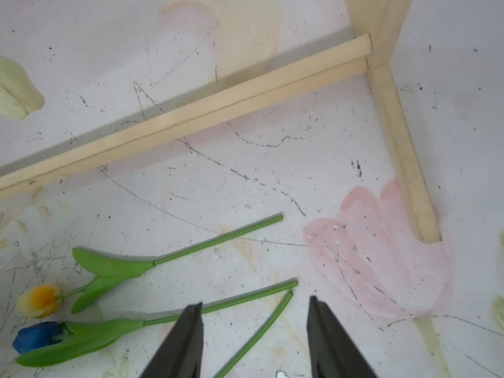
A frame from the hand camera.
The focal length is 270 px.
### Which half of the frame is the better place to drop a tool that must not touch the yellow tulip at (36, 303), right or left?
right

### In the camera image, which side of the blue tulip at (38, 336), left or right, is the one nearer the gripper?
right

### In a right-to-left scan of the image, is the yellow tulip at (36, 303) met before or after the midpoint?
after

